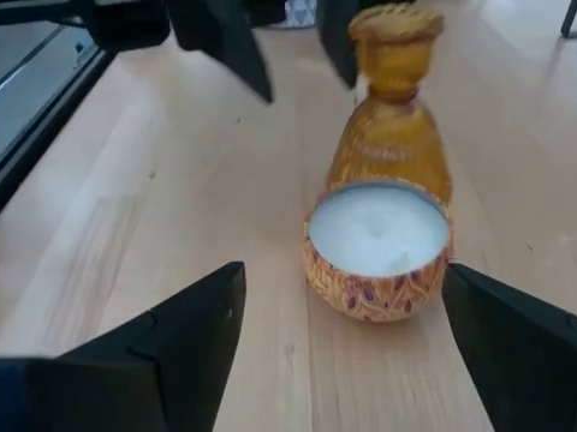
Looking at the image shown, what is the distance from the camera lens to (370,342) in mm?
157

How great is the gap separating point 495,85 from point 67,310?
1.003ft

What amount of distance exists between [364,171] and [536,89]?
186mm

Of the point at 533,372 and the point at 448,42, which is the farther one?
the point at 448,42

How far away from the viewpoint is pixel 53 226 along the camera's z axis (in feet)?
0.76

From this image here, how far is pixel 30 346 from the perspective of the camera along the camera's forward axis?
17.7cm

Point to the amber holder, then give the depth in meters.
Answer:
[392,114], 0.169 meters

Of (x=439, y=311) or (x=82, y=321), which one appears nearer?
(x=439, y=311)

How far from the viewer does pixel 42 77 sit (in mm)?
2587

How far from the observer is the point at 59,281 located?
0.663ft

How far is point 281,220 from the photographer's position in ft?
0.69

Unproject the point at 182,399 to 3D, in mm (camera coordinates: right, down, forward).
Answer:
(-18, 32, 69)

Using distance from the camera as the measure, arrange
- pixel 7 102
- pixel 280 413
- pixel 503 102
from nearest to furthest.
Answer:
pixel 280 413
pixel 503 102
pixel 7 102

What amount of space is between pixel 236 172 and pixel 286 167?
0.104ft

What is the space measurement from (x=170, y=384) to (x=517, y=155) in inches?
9.09

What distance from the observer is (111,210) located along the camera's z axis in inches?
9.28

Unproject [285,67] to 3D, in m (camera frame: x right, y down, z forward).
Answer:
(-0.002, -0.129, 0.341)

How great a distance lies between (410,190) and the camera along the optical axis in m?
0.16
